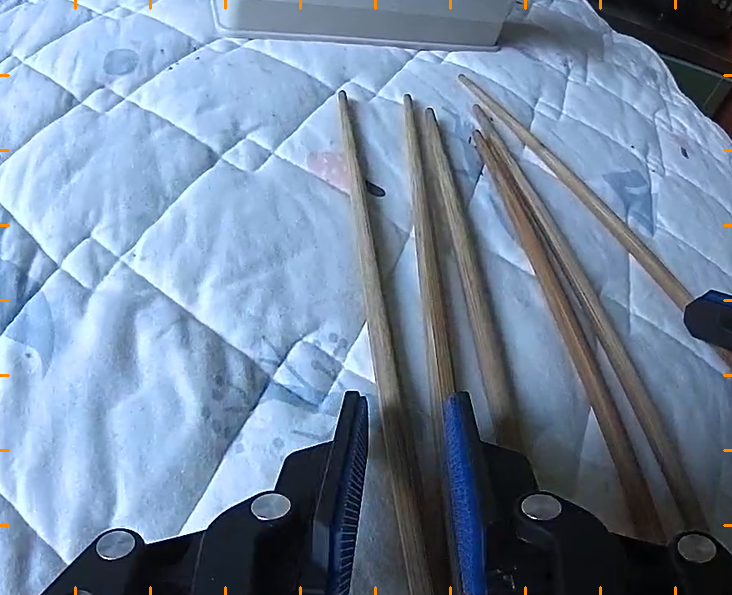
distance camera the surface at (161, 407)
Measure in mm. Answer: 128 mm.
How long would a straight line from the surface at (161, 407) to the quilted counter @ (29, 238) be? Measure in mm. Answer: 80 mm.
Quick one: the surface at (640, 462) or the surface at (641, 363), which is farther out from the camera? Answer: The surface at (641, 363).
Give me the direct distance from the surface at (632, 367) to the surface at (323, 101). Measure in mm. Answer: 178 mm.
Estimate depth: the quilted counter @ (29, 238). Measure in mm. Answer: 148 mm.
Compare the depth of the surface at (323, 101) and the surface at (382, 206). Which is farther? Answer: The surface at (323, 101).
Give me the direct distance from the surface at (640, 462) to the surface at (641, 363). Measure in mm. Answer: 43 mm.
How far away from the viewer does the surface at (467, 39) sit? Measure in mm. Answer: 305 mm.
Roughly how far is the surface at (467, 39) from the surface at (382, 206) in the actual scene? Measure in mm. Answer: 184 mm.
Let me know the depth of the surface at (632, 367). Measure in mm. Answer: 168 mm.
